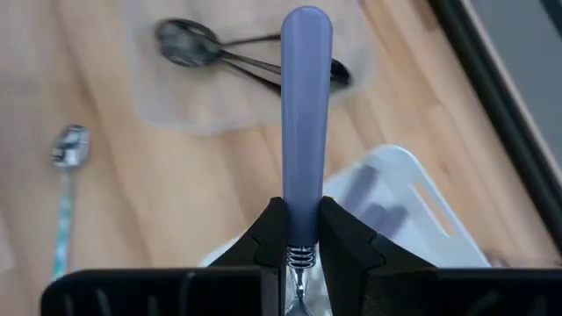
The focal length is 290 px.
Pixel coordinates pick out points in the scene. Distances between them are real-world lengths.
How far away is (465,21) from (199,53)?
0.282 m

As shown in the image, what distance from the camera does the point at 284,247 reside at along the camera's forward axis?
70mm

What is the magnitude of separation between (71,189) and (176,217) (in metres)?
0.128

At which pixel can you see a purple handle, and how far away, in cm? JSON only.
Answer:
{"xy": [305, 105], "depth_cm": 8.9}

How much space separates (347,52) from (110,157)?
291mm

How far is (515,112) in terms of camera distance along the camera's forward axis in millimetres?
285

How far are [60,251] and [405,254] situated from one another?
0.376m

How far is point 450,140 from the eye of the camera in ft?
0.971

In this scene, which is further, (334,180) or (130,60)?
(130,60)

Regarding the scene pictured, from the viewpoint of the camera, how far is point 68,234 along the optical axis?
0.313 m

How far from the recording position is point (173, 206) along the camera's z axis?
309 millimetres

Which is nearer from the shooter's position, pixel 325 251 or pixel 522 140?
pixel 325 251

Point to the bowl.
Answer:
[355,211]

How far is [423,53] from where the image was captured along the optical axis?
0.307 m

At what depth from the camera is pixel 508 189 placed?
28.6 cm

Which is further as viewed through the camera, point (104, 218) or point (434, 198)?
point (104, 218)

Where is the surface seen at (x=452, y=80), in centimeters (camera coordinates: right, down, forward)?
(18.4, -8.5, 30.2)

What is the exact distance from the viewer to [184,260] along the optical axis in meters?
0.302

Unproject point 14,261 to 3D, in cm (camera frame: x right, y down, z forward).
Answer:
(-29.5, 11.3, 31.4)
